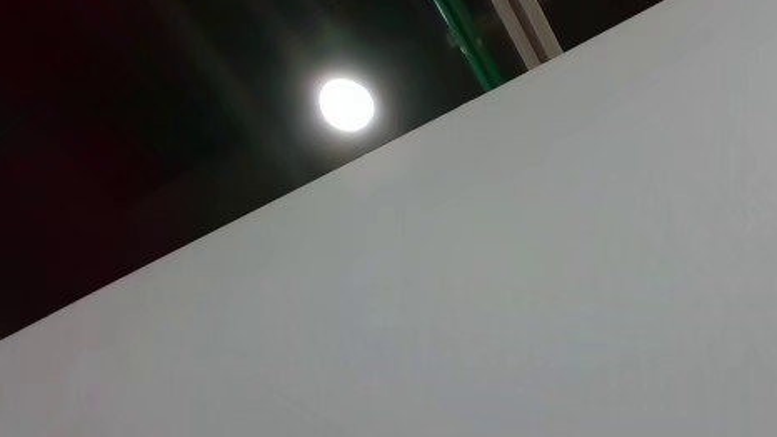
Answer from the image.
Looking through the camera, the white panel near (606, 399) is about 28.5 in away.
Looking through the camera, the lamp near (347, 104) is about 150.6 in away.
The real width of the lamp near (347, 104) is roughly 8.1 in.
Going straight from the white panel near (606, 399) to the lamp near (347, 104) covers 127.2 in.
